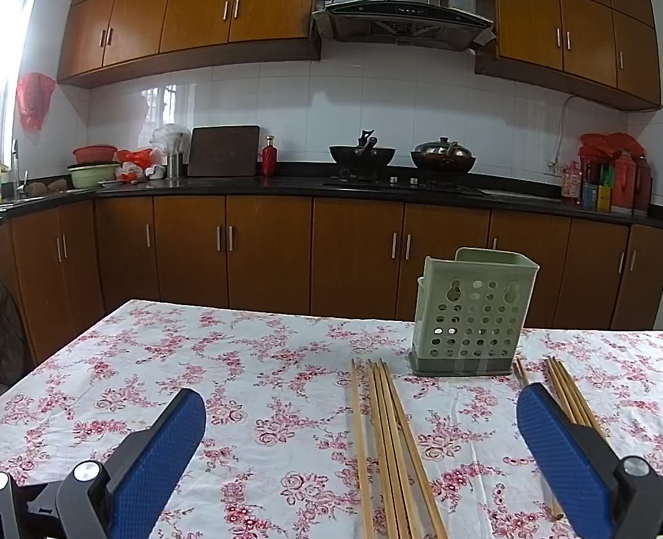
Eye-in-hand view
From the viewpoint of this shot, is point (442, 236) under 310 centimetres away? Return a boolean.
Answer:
true
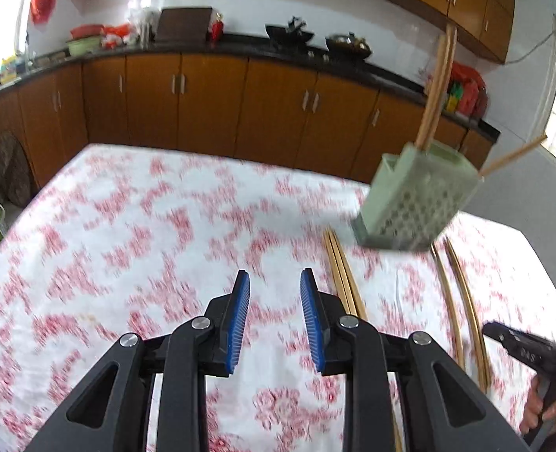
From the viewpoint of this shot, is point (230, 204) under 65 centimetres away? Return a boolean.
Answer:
true
